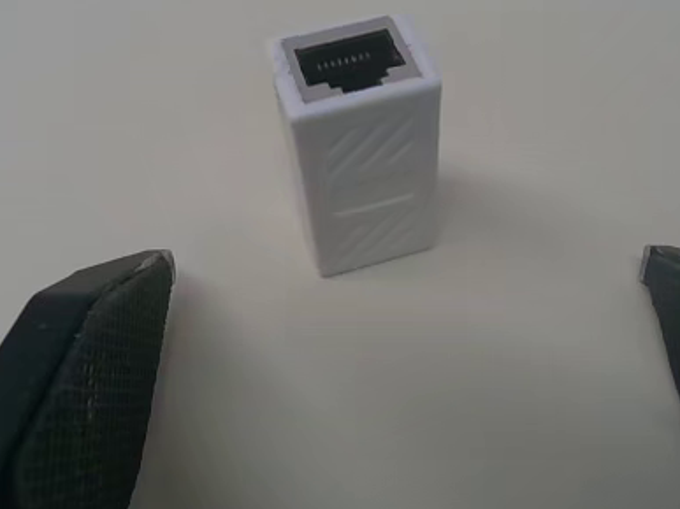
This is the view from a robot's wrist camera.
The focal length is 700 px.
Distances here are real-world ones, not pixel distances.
pixel (355, 74) / pixel (257, 325) distance:
40 millimetres
spatial distance pixel (160, 334) to pixel (72, 320):
22 millimetres
camera-to-pixel (355, 74) distance:
90 millimetres
distance camera to pixel (72, 320):
71 millimetres
direct distance pixel (206, 343)–pixel (194, 443):
15 millimetres
pixel (654, 367) range from camera:
98 millimetres
